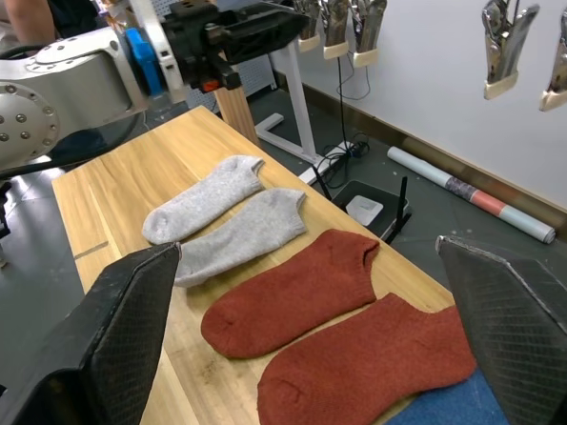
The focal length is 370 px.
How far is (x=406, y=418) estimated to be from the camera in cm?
27.1

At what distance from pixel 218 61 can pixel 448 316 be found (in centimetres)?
27.3

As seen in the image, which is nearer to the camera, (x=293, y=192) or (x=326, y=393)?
(x=326, y=393)

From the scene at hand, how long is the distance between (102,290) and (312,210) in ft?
1.26

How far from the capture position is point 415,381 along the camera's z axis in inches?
11.00

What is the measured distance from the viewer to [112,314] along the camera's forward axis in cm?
6.5

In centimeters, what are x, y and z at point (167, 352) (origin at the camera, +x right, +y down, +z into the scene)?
(-11.2, 13.5, 35.6)

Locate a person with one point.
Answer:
(21, 12)

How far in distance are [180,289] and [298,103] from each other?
3.543 ft

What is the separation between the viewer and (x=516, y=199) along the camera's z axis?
1.11 meters

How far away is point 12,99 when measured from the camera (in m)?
0.23

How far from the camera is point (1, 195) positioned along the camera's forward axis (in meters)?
0.26

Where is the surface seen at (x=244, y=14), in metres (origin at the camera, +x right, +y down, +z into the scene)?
(-0.030, -0.151, 0.280)

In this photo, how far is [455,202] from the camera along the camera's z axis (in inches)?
47.79

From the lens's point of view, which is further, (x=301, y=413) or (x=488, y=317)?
(x=301, y=413)

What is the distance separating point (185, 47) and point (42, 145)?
12.1 cm

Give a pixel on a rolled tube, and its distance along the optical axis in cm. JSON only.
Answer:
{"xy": [469, 192], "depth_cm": 117.9}

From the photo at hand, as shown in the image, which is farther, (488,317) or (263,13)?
(263,13)

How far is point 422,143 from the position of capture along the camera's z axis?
1.33 m
